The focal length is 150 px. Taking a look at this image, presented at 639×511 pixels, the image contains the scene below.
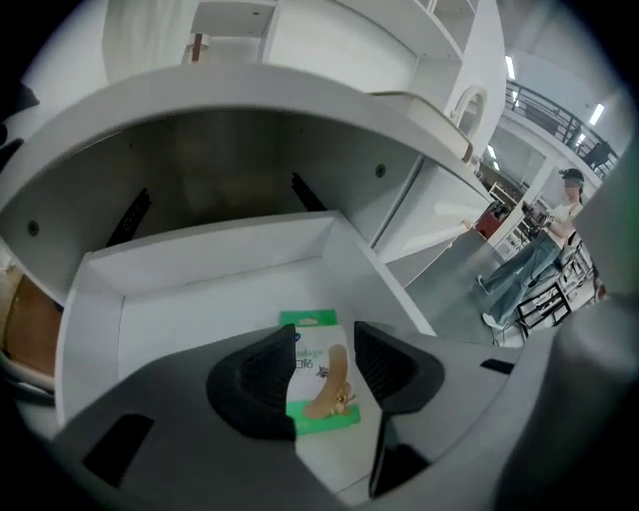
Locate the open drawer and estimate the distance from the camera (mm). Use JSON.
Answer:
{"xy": [201, 262], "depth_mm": 140}

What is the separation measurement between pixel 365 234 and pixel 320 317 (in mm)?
117

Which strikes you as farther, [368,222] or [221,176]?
[221,176]

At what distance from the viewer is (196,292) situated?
0.494 feet

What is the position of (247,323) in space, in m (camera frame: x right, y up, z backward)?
(-0.082, -0.078, -0.150)

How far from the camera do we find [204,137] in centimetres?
26.5

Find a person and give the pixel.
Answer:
[544,251]

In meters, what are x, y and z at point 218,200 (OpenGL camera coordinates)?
(-0.320, 0.167, -0.403)

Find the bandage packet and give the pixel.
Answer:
[321, 388]

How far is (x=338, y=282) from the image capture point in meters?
0.207

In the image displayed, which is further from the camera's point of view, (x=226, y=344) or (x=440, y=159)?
(x=440, y=159)

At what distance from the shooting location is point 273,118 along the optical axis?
0.315m

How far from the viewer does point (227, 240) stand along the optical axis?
0.452 feet

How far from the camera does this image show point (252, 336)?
0.071 m

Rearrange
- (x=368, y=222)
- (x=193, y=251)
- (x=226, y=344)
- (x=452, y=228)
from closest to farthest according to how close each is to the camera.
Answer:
(x=226, y=344)
(x=193, y=251)
(x=368, y=222)
(x=452, y=228)

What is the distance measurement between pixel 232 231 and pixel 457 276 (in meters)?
1.831

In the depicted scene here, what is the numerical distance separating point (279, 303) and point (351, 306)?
92mm

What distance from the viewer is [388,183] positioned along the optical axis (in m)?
0.140

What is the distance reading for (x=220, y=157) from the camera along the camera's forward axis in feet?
1.061

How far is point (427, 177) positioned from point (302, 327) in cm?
19.9
